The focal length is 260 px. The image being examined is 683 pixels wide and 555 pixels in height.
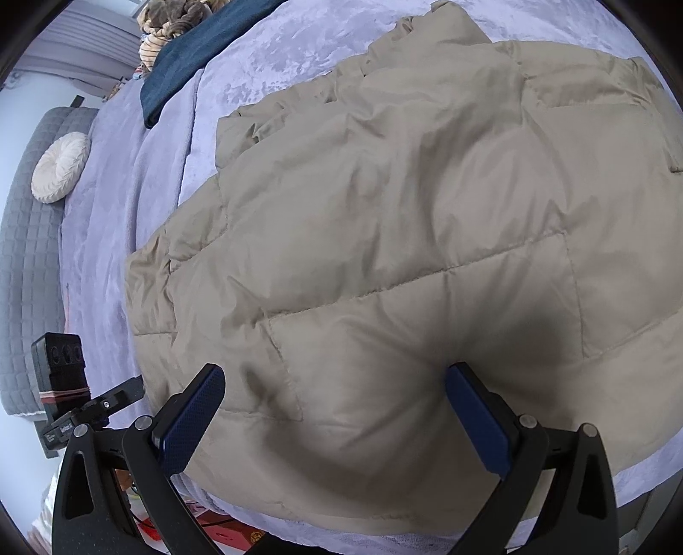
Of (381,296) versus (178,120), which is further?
(178,120)

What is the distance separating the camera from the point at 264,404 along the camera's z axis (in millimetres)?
139

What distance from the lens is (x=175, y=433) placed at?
69 millimetres

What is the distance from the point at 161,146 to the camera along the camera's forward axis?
0.33 m

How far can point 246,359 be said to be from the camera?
14.0 centimetres

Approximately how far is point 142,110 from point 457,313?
0.73 meters

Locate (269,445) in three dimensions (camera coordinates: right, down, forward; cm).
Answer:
(-3.8, 9.0, 13.3)

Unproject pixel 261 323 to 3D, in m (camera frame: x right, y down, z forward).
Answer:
(-0.039, 0.017, 0.137)

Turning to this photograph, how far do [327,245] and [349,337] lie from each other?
0.137 feet

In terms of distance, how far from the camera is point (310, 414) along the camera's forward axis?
0.13 meters

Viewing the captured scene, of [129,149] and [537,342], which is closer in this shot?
[537,342]

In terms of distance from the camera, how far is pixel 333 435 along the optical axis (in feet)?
0.39

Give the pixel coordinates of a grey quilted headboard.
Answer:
(24,265)

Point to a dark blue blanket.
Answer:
(178,59)

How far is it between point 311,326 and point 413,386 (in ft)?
0.18

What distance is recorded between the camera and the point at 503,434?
0.203ft

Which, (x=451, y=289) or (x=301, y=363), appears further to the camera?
(x=301, y=363)

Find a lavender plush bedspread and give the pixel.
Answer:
(278, 47)

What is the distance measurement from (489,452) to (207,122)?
44.9cm

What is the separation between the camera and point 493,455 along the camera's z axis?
0.06 metres

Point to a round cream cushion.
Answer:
(59, 167)
